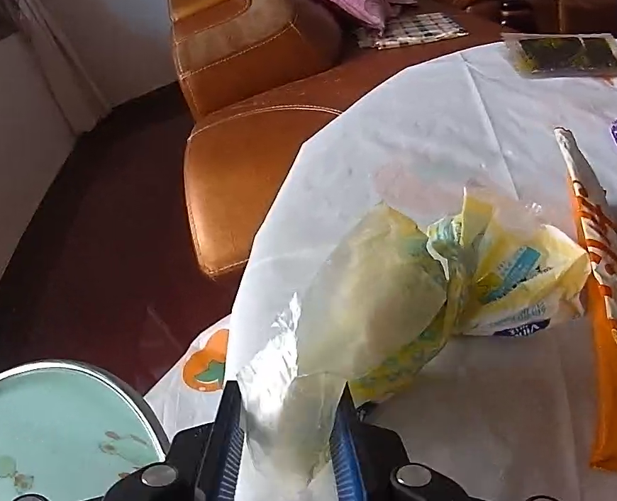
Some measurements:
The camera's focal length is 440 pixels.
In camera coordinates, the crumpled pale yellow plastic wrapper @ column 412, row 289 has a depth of 115 mm.
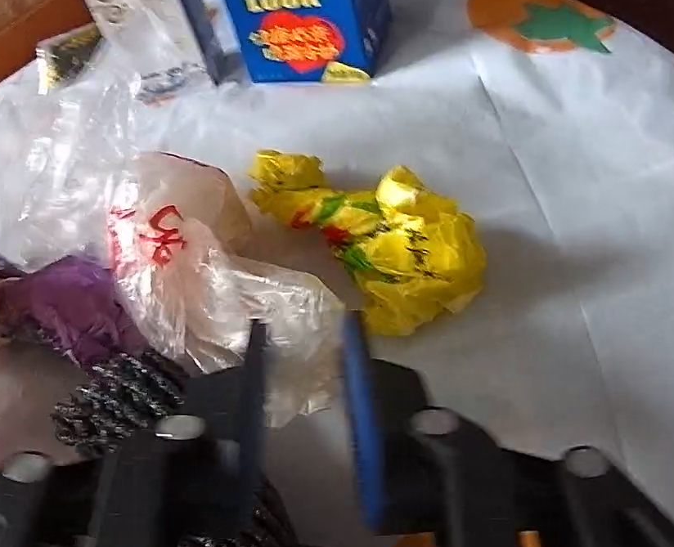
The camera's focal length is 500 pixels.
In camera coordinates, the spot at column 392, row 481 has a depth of 75 mm.
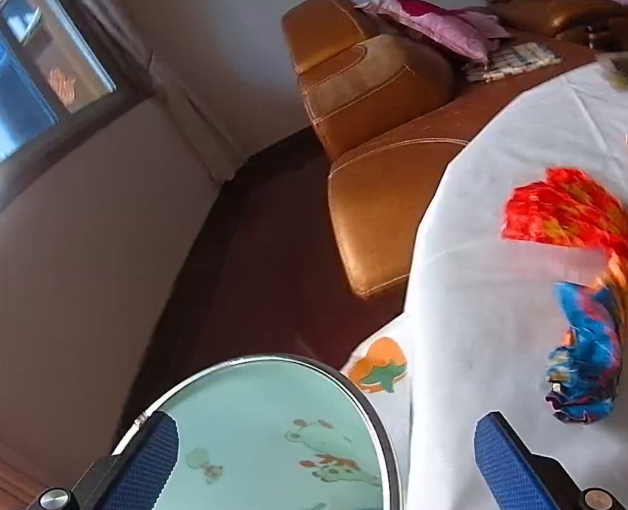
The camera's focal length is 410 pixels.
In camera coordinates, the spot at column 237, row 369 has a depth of 262 mm.
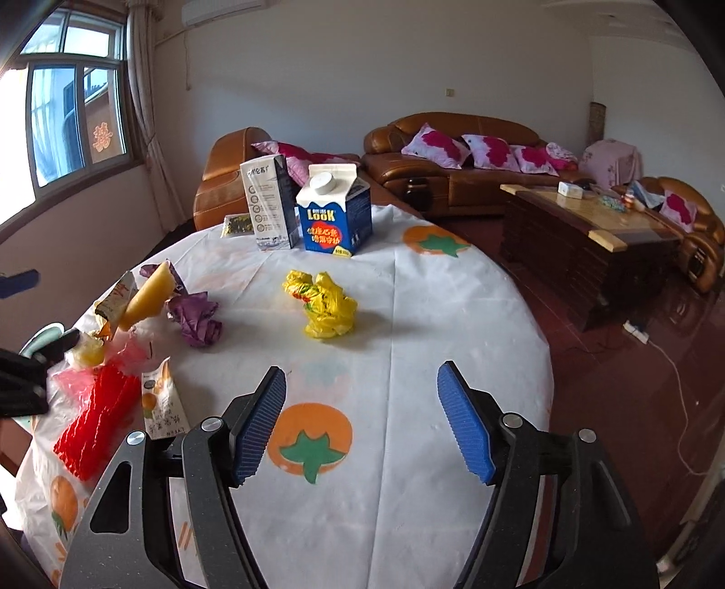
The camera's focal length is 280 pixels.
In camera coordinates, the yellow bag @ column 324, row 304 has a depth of 214 mm.
